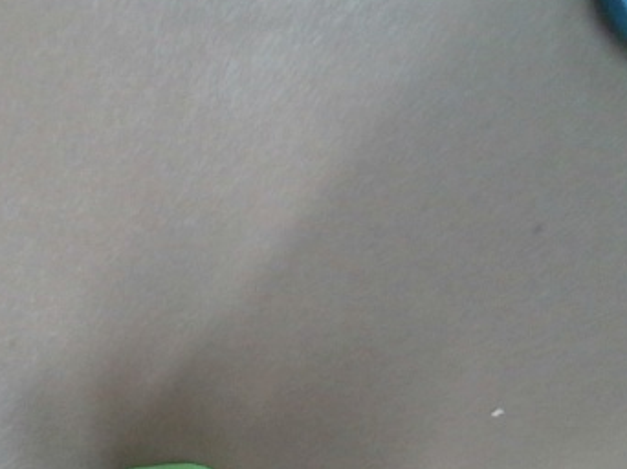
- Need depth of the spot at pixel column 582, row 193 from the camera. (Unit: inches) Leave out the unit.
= 6.4
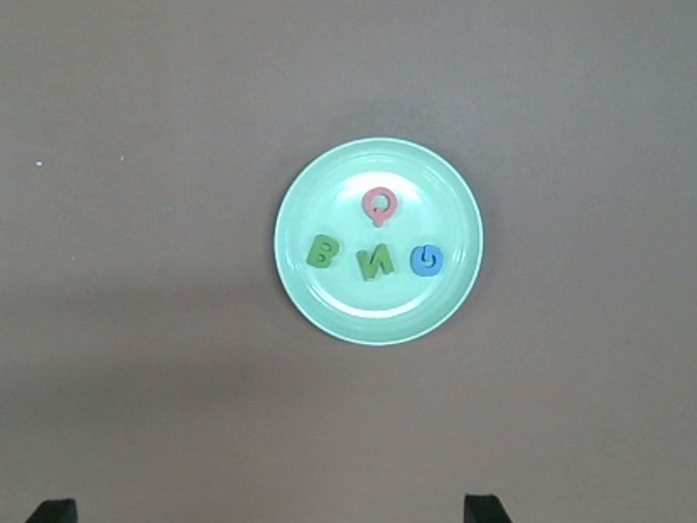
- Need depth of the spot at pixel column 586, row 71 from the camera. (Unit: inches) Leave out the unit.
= 25.2
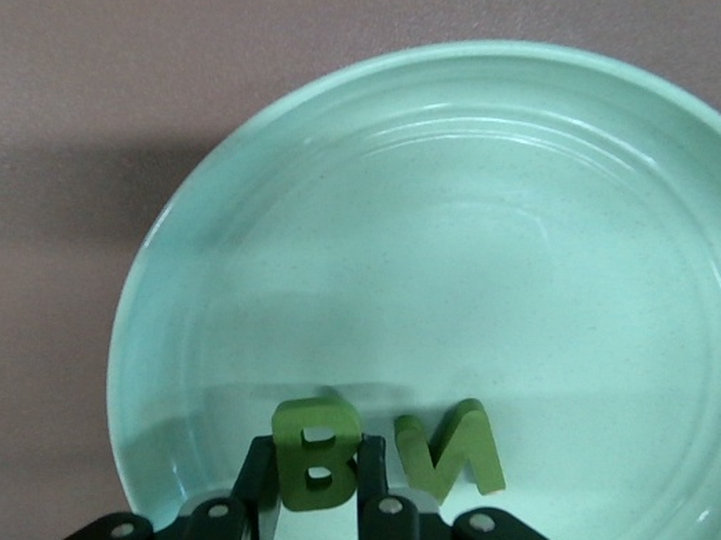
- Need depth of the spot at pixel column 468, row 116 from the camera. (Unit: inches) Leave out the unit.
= 5.5
